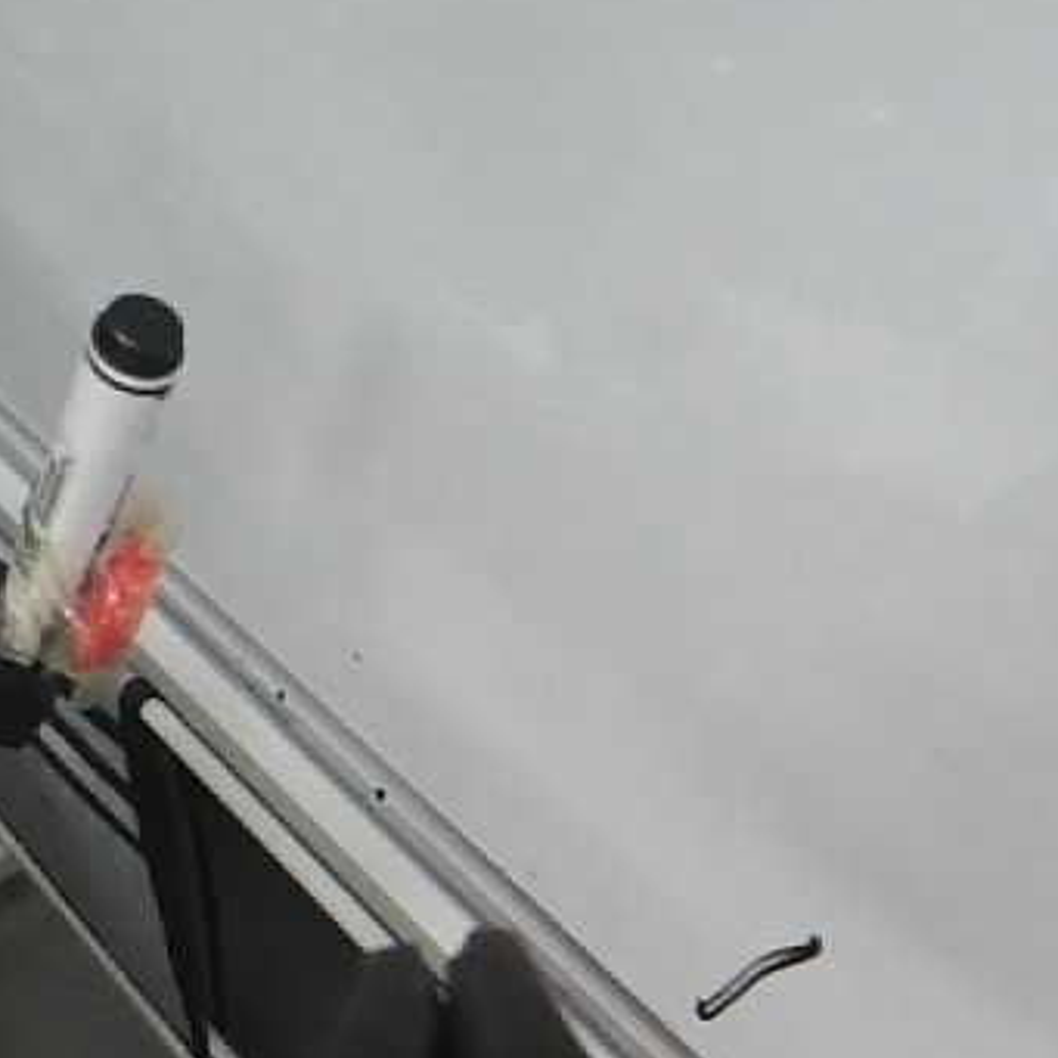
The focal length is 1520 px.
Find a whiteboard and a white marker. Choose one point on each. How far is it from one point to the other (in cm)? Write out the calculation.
Whiteboard: pixel (798, 407), depth ≈ 23.4 cm
White marker: pixel (131, 364), depth ≈ 24.9 cm
Difference across the image ≈ 10.6 cm
Depth difference = 24.9 - 23.4 = 1.5 cm
Total distance = √(difference across the image² + depth difference²) = √(10.6² + 1.5²) = 10.7 cm
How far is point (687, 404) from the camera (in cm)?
25.4
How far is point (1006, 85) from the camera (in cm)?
18.6
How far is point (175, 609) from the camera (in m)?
0.479
